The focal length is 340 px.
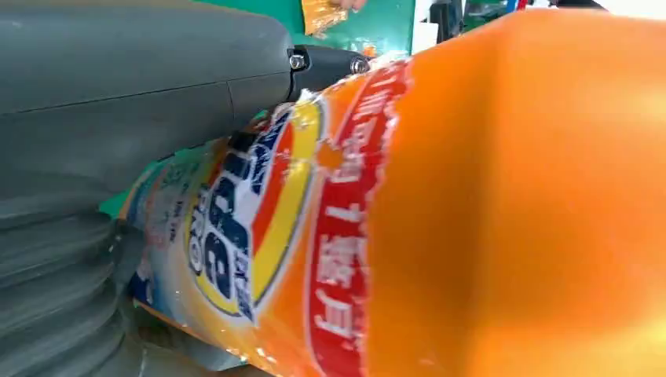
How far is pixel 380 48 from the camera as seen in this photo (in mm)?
664

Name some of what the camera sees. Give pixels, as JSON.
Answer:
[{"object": "bottle", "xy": [486, 204]}]
